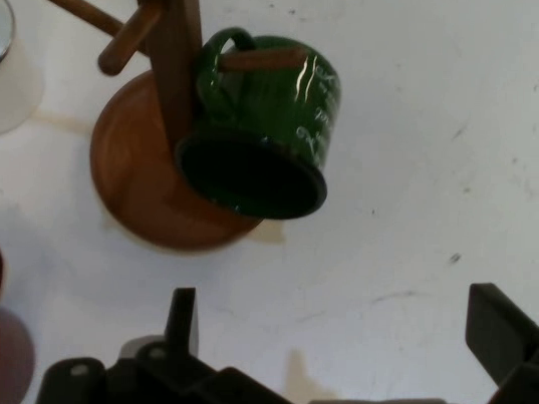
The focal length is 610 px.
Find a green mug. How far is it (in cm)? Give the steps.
Location: (236, 166)
Edges: (242, 213), (280, 37)
Size in pixels = √((280 − 242)² + (213 − 37)²) = 180 px
True size ≈ 11.2 cm
Distance = focal length × true size / size in pixels = 610 × 11.2 / 180 = 38.0 cm
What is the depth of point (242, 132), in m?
0.319
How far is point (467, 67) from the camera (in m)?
0.483
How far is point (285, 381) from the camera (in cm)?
40.4
